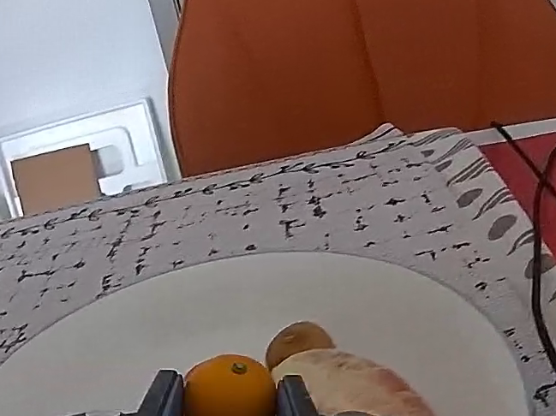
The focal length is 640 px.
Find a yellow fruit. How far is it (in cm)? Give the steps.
Pixel: (303, 335)
Edge pixels: (265, 352), (325, 331)
Span in pixels = sqrt((325 - 265)**2 + (352 - 331)**2) = 64 px
Physical span ~ 2.4 cm
Depth = focal length * physical span / span in pixels = 640 * 2.4 / 64 = 24.0 cm
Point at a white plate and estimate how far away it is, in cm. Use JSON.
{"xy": [98, 359], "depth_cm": 26.7}
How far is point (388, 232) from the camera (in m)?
0.351
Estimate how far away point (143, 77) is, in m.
1.668
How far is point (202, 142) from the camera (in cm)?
65.4
